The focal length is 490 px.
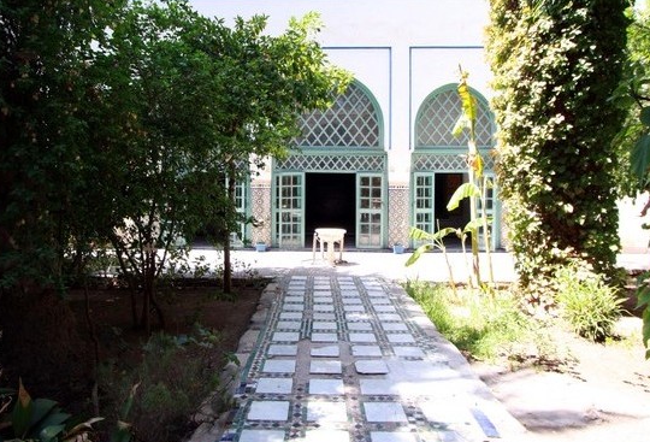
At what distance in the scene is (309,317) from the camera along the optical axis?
5.78m

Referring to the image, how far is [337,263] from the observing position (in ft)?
33.1

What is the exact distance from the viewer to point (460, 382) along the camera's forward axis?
12.3 ft

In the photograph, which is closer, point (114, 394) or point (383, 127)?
point (114, 394)

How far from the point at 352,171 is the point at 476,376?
8.75m

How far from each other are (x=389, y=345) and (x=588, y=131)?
3345mm

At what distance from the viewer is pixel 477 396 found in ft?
11.4

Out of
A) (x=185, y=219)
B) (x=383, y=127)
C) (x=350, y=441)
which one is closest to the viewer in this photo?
(x=350, y=441)

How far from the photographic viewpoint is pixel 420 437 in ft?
9.51

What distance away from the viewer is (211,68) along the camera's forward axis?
5.06 meters

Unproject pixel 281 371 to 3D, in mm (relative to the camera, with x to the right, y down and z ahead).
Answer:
(-351, 1184, 3971)

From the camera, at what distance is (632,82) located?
183 centimetres

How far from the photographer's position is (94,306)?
632 cm

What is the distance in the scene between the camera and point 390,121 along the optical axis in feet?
39.2

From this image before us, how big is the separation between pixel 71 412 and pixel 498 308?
4.14 meters

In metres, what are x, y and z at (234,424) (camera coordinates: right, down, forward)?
(-0.55, 1.22, 3.03)

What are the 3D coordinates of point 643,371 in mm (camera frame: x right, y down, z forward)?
(2693, 1266, 4296)

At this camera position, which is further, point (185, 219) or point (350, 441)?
point (185, 219)

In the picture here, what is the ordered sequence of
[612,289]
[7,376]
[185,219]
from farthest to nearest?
[612,289], [185,219], [7,376]

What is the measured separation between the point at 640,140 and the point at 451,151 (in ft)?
35.9

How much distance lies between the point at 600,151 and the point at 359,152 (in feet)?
23.0

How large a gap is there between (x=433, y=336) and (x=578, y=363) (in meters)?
1.26
